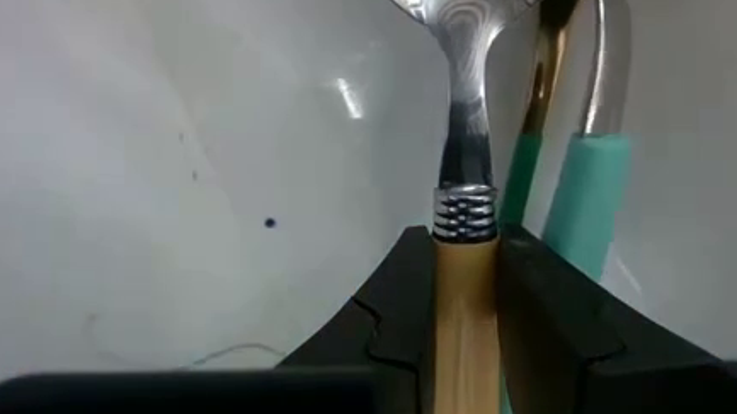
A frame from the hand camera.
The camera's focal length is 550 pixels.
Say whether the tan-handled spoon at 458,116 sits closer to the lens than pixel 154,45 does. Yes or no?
yes
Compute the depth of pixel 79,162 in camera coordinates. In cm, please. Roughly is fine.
roughly 14 centimeters
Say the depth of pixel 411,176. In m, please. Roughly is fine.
roughly 0.13 meters
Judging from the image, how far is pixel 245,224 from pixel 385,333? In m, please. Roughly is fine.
roughly 0.08 meters
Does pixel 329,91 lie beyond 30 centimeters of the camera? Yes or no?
no
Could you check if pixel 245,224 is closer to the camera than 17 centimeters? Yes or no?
yes
